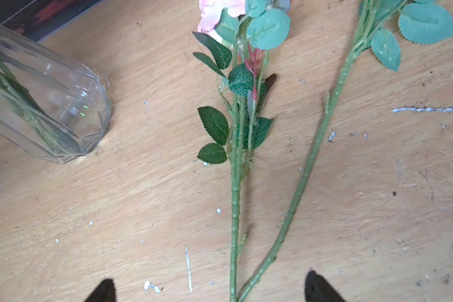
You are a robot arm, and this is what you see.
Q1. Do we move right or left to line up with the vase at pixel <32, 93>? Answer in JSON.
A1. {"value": "left"}

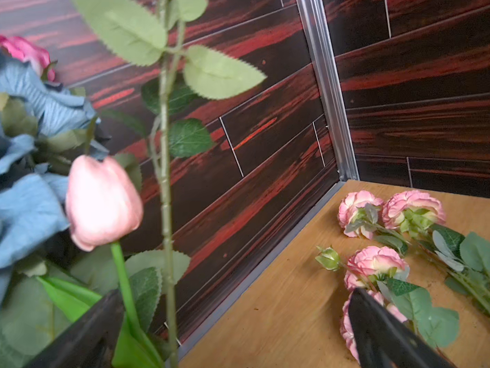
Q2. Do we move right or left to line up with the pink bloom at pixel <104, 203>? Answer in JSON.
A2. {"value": "left"}

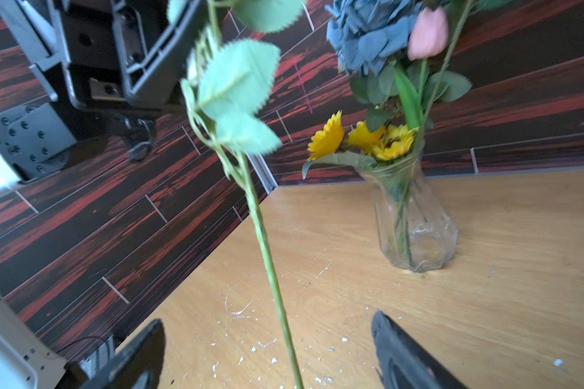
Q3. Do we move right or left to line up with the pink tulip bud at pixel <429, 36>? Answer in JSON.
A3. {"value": "right"}

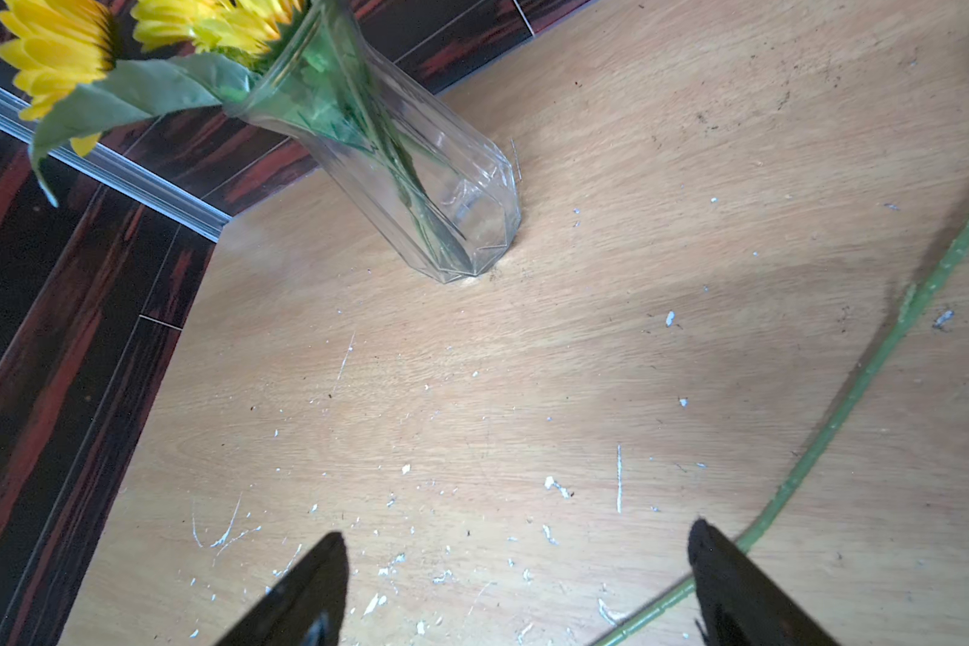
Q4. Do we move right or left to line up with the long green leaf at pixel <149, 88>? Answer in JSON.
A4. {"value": "left"}

